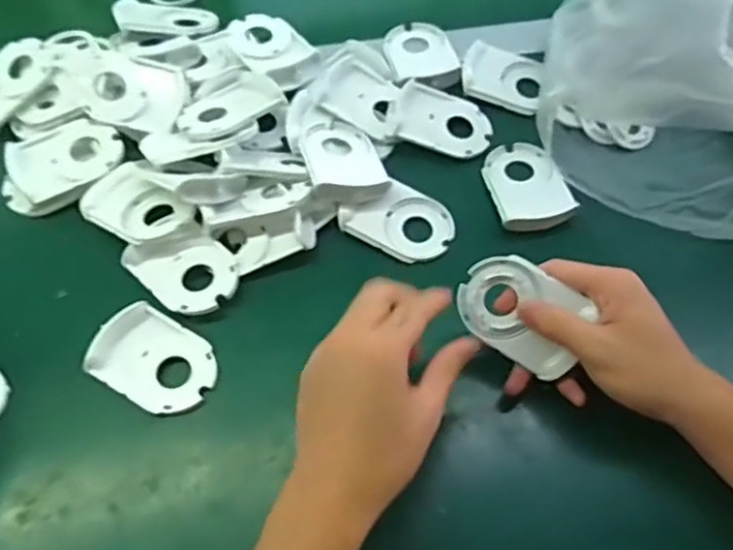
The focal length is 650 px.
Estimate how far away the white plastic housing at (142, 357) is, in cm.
43.1
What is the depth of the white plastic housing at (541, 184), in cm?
49.9
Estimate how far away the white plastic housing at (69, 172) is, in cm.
49.6
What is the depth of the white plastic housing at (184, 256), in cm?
45.9
